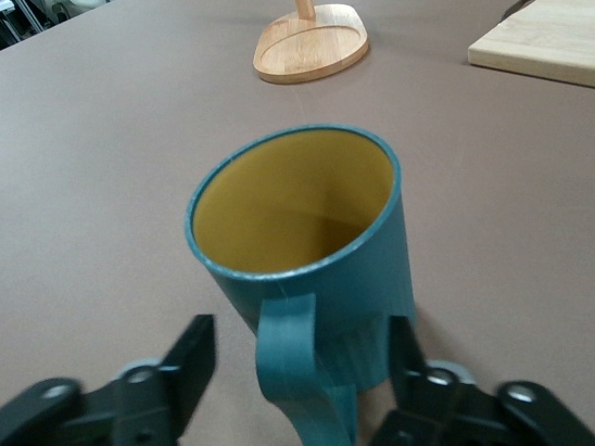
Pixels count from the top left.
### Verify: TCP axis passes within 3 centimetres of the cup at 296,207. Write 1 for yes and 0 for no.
0

